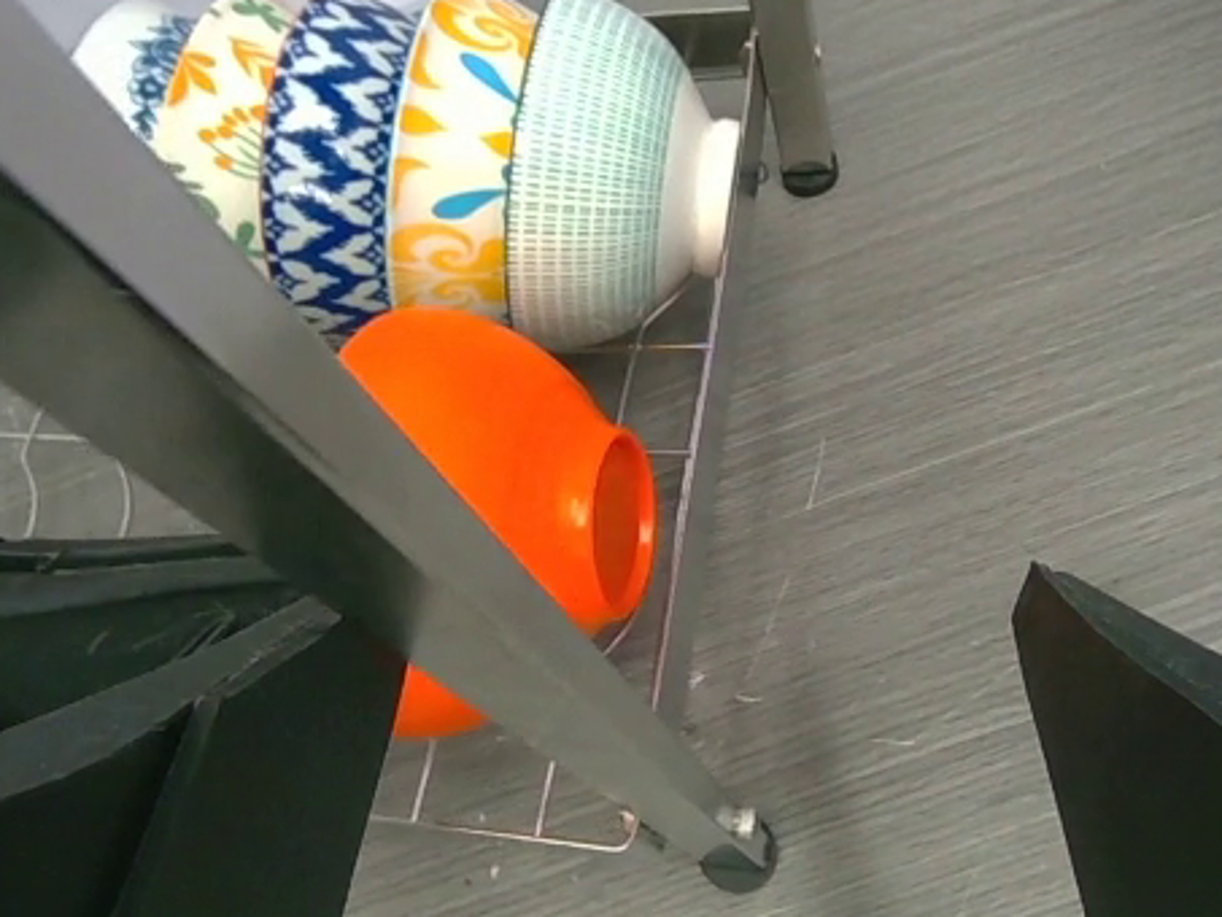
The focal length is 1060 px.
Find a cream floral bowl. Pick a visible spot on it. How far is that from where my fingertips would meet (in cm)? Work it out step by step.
Where the fingertips would meet: pixel (709, 595), depth ≈ 14.9 cm
Cream floral bowl: pixel (214, 103), depth ≈ 30.8 cm
Ahead = object depth - fingertip depth = 30.8 - 14.9 = 15.9 cm
Right of the fingertips ≈ -14.7 cm
Down from the fingertips ≈ -12.5 cm
Distance = √(ahead² + right² + down²) = √(15.9² + (-14.7)² + (-12.5)²) = 25.0 cm
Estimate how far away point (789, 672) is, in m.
0.34
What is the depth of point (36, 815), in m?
0.07
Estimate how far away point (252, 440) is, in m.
0.09
